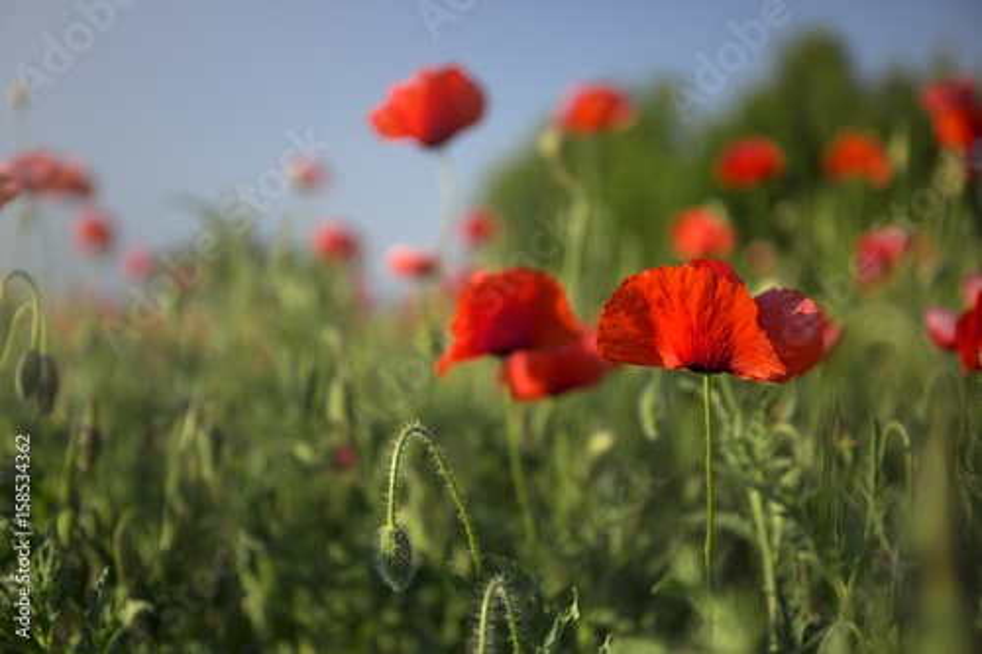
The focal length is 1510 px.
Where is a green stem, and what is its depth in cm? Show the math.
Location: (708, 480)
Edges: (708, 374), (709, 592)
Apparent size = √((709 − 708)² + (592 − 374)²) = 218 px
Actual size ≈ 6.7 cm
Distance from the camera = focal length × actual size ÷ apparent size = 1510 × 6.7 ÷ 218 = 46.4 cm
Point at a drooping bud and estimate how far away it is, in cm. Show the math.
Location: (89, 438)
Edges: (85, 470), (93, 401)
Apparent size = √((93 − 85)² + (470 − 401)²) = 69 px
Actual size ≈ 2.7 cm
Distance from the camera = focal length × actual size ÷ apparent size = 1510 × 2.7 ÷ 69 = 59.1 cm
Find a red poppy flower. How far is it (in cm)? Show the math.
Location: (709, 325)
Edges: (601, 313), (821, 338)
Apparent size = √((821 − 601)² + (338 − 313)²) = 221 px
Actual size ≈ 6.9 cm
Distance from the camera = focal length × actual size ÷ apparent size = 1510 × 6.9 ÷ 221 = 47.1 cm
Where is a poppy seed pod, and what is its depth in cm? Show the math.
Location: (395, 558)
Edges: (387, 525), (401, 592)
Apparent size = √((401 − 387)² + (592 − 525)²) = 68 px
Actual size ≈ 2.1 cm
Distance from the camera = focal length × actual size ÷ apparent size = 1510 × 2.1 ÷ 68 = 46.6 cm
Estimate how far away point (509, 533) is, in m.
0.680
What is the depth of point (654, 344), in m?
0.478
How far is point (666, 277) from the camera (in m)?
0.465
